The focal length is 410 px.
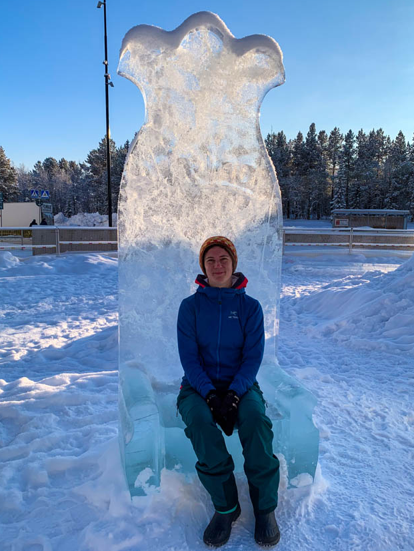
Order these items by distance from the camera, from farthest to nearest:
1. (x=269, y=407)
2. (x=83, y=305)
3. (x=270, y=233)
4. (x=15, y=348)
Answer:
1. (x=83, y=305)
2. (x=15, y=348)
3. (x=270, y=233)
4. (x=269, y=407)

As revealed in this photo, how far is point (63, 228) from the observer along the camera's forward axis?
15269 millimetres

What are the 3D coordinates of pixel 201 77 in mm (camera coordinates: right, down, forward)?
(-42, -1467, 3141)

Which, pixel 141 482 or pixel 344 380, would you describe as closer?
pixel 141 482

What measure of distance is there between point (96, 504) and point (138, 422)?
584mm

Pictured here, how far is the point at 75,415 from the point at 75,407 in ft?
0.60

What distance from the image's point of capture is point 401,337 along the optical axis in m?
5.51

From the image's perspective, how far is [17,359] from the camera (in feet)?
16.8

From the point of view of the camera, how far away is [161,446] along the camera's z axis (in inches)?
88.9

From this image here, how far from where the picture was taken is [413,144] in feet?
203

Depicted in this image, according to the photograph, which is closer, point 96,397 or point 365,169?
point 96,397

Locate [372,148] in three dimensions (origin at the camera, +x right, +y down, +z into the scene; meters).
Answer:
(24.20, -18.49, 62.28)

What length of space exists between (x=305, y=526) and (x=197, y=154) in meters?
2.58

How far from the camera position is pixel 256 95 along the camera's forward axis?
10.4 ft

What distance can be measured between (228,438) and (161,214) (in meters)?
1.69

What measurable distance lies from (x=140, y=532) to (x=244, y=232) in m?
2.17

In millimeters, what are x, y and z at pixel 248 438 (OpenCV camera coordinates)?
(213, 838, 2089)

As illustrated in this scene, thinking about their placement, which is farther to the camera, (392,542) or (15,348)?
(15,348)

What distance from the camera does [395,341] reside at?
545cm

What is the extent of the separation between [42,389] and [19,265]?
32.1ft

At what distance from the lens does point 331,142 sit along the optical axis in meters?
67.7

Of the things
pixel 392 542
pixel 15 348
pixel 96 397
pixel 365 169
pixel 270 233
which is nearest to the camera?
pixel 392 542

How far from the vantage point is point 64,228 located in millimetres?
15301
